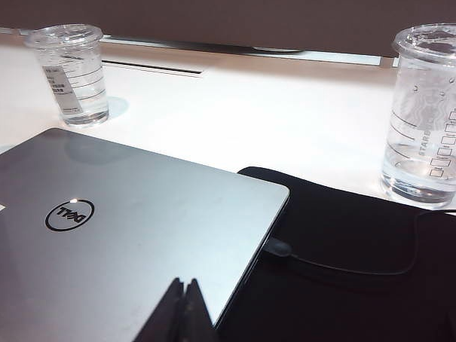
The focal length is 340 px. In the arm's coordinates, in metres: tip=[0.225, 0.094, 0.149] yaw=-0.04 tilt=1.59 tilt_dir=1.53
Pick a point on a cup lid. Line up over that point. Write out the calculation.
Cup lid: at (66, 35)
Where the gripper would land: below the picture
Error right in the picture ≈ -0.193 m
Error up in the picture ≈ 0.391 m
Picture right, in the arm's axes = (cos(yaw), sin(yaw)) = (cos(-0.04), sin(-0.04)) = (0.999, -0.040)
Picture up, in the arm's axes = (-sin(yaw), cos(yaw)) = (0.040, 0.999)
Move = error right × picture right + error up × picture up = -0.193 × (0.999, -0.040) + 0.391 × (0.040, 0.999) = (-0.177, 0.398) m
Goal = tip + move = (0.225, 0.094) + (-0.177, 0.398) = (0.048, 0.492) m
Length of the move = √((-0.177)² + 0.398²) = 0.436 m
Lined up to begin with (within 0.02 m)? 0.436 ≥ 0.02, so no
